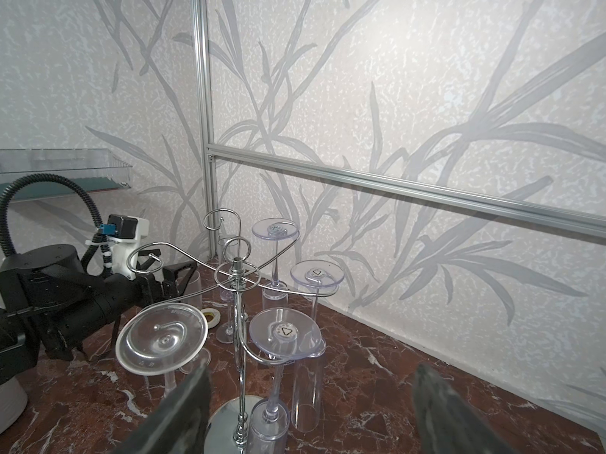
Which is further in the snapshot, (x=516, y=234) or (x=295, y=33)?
(x=295, y=33)

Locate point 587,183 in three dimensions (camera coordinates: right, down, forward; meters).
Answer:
(0.513, -0.073, 0.450)

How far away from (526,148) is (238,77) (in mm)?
757

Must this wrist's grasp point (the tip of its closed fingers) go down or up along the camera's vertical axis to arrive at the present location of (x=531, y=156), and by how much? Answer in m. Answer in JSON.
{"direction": "up", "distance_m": 0.178}

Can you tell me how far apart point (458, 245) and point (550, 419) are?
373 mm

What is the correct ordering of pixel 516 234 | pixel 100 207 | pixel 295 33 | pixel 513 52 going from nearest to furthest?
pixel 513 52, pixel 516 234, pixel 295 33, pixel 100 207

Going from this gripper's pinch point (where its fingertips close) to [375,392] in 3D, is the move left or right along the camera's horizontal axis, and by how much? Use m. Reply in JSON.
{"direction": "right", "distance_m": 0.158}

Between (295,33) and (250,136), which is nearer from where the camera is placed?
(295,33)

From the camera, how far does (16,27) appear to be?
0.518 metres

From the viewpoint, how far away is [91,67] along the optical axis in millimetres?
625

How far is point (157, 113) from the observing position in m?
0.774

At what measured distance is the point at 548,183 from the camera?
1.570 ft

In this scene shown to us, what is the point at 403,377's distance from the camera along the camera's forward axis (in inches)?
22.98

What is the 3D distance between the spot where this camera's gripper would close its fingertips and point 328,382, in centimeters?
54.5

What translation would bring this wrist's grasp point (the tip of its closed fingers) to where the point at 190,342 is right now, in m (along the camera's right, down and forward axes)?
(-0.101, 0.045, 0.136)

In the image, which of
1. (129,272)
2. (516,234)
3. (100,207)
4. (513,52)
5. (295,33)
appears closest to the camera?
(129,272)

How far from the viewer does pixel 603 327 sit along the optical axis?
48.7cm

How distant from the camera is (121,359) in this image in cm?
20.3

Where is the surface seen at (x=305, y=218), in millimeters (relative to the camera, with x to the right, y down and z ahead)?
(6, -24, 806)

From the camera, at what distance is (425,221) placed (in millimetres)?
618

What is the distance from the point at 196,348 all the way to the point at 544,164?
2.102ft

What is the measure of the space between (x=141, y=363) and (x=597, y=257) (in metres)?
0.732

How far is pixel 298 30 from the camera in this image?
0.657 metres

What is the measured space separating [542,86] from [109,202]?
3.348 feet

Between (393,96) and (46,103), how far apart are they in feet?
2.534

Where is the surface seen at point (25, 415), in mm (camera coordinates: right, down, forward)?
(-501, 320, 469)
